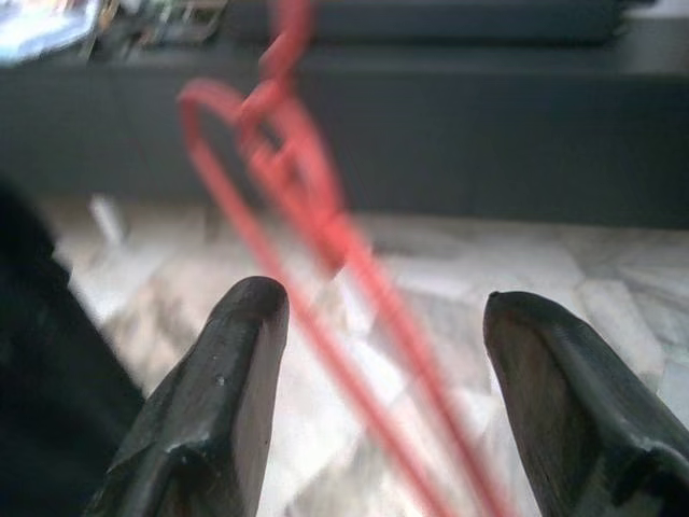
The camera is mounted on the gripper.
estimated depth of the spot at pixel (157, 331): 104.1 cm
depth to the spot at pixel (522, 186): 92.7 cm
the spot at pixel (481, 152) distance to camera: 88.7 cm
measured distance the spot at pixel (522, 186) to the spot at pixel (560, 172): 7.7 cm
